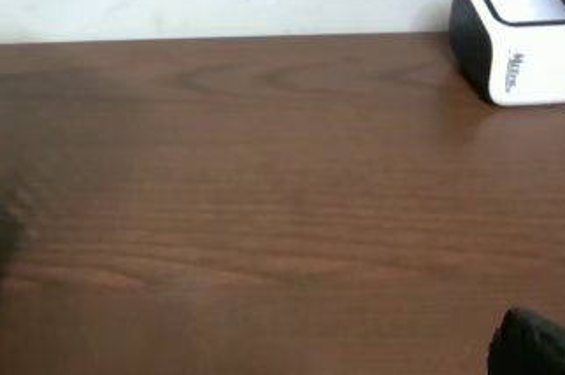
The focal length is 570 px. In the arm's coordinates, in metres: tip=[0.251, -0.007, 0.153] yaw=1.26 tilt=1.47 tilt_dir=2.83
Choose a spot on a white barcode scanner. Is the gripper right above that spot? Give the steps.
White barcode scanner: at (520, 30)
Going straight down, the gripper lands: below the image
Gap right in the image ≈ 0.240 m
Gap up in the image ≈ 0.367 m
Image right, in the arm's axes = (cos(yaw), sin(yaw)) = (cos(1.26), sin(1.26)) = (0.306, 0.952)
Image up, in the arm's axes = (-sin(yaw), cos(yaw)) = (-0.952, 0.306)
Move = gap right * image right + gap up * image up = 0.240 * (0.306, 0.952) + 0.367 * (-0.952, 0.306) = (-0.276, 0.341) m
Goal = tip + move = (0.251, -0.007) + (-0.276, 0.341) = (-0.025, 0.334) m
Length of the move = sqrt((-0.276)^2 + 0.341^2) = 0.439 m
Lined up (within 0.02 m)? 0.439 >= 0.02, so no
